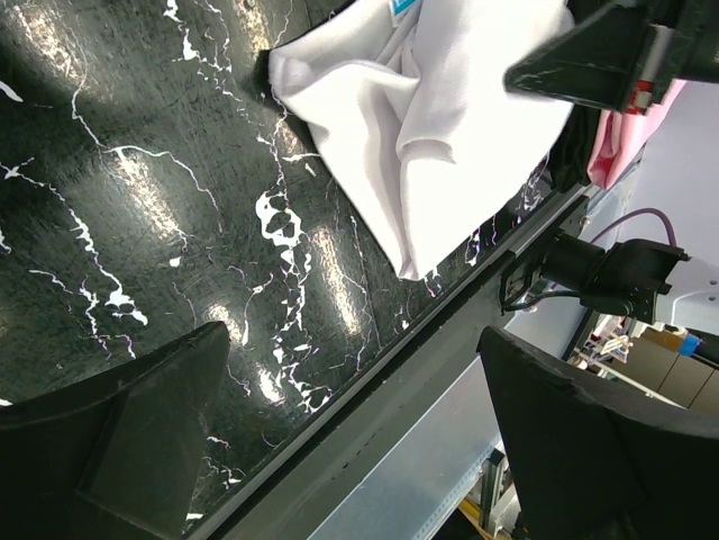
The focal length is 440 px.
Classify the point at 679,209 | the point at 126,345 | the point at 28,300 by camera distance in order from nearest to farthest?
the point at 28,300
the point at 126,345
the point at 679,209

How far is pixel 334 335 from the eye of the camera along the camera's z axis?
1.118 feet

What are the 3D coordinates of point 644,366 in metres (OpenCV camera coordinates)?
(2.696, 0.875, 4.127)

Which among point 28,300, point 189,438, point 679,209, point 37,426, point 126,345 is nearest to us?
point 37,426

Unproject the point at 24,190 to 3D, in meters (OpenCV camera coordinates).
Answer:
(-0.128, -0.032, 0.164)

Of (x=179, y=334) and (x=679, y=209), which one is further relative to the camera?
(x=679, y=209)

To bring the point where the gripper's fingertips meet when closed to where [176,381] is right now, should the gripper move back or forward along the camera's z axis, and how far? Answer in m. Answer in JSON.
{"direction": "back", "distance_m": 0.042}

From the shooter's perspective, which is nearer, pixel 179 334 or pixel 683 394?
pixel 179 334

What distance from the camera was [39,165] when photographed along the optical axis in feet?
0.540

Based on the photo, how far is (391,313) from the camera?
1.262 ft

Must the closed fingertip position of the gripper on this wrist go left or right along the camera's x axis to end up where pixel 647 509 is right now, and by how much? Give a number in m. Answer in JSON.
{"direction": "right", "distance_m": 0.045}

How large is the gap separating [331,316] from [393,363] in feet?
0.412

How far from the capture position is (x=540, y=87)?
262 mm

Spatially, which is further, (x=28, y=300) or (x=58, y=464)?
(x=28, y=300)

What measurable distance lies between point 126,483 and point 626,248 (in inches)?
21.30

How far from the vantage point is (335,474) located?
1.423ft

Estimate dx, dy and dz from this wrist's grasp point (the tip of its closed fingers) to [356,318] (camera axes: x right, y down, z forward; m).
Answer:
(-0.002, 0.016, 0.202)

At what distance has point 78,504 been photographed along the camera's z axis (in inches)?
2.82

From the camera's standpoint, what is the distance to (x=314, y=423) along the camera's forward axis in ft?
1.225

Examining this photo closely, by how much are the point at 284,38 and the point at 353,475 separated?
0.412m

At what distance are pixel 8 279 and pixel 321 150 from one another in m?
0.159

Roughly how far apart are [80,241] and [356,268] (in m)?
0.181

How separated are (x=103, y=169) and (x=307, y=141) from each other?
10.5cm

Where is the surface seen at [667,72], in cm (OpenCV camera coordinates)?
(18.0, -11.8, 25.5)

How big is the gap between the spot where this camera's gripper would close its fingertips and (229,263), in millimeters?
122

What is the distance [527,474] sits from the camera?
11.0 cm

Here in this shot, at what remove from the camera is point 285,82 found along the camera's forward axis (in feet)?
0.705
